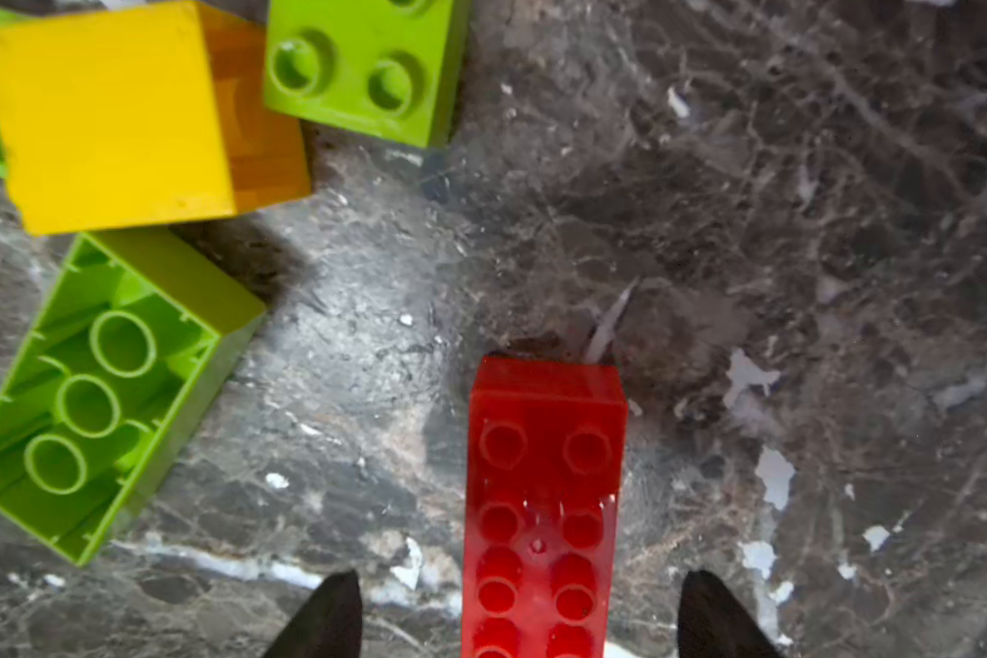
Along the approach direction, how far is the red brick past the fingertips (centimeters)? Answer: Roughly 1.9 centimeters
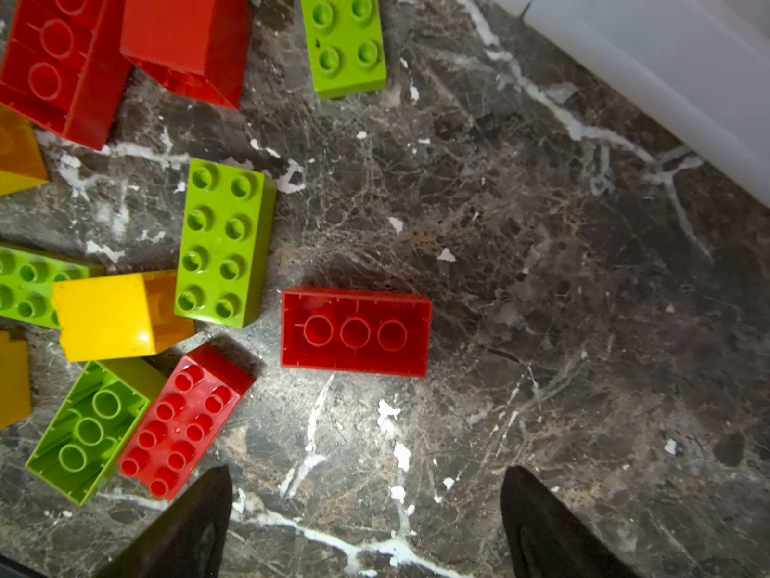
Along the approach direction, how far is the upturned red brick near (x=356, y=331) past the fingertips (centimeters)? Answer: Roughly 6.0 centimeters
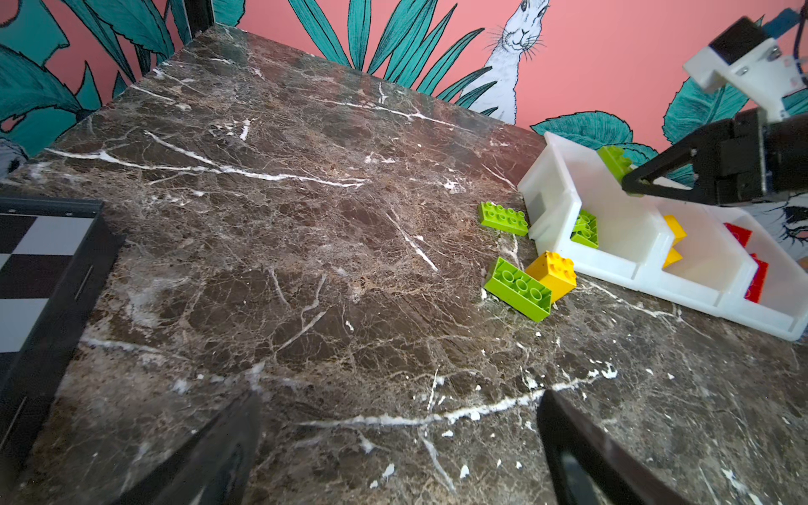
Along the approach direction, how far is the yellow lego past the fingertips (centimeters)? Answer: Roughly 18.3 centimeters
